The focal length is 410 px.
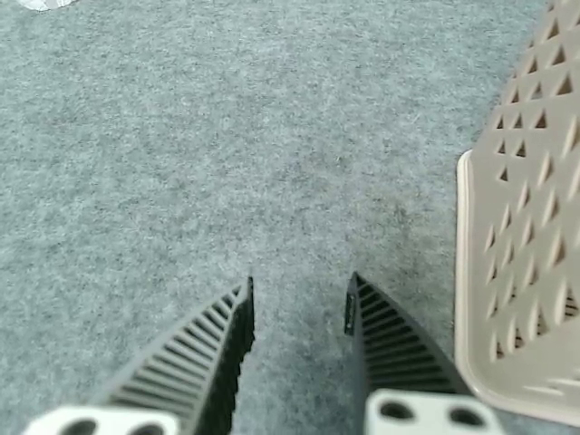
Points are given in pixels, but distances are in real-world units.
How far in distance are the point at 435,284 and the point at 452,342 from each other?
0.025m

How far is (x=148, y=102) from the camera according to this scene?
22.8 cm

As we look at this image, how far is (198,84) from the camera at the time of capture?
0.236 m

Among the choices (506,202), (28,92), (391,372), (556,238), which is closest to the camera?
(391,372)

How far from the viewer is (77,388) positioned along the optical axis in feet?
0.532

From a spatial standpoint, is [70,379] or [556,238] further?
[70,379]

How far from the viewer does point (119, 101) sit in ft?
0.747

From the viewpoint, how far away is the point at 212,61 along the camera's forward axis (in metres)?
0.246

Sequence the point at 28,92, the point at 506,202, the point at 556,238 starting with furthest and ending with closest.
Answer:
the point at 28,92, the point at 506,202, the point at 556,238

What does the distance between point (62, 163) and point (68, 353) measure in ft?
0.307

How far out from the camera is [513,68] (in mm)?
254

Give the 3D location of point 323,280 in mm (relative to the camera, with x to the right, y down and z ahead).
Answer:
(20, 31, 186)

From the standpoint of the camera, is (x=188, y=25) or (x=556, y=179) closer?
(x=556, y=179)

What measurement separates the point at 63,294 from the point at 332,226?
12.3 centimetres

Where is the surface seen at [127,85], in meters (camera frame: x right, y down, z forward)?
(-0.086, -0.072, 0.234)

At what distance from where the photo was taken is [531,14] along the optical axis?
0.279 metres

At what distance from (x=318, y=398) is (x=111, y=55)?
0.715ft

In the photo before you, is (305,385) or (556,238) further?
(305,385)

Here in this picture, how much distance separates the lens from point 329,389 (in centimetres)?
16.7

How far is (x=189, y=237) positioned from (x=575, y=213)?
0.147m

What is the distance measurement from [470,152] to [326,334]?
0.404 ft

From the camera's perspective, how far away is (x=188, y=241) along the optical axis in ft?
0.628

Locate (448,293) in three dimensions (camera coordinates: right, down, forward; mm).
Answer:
(76, 36, 187)
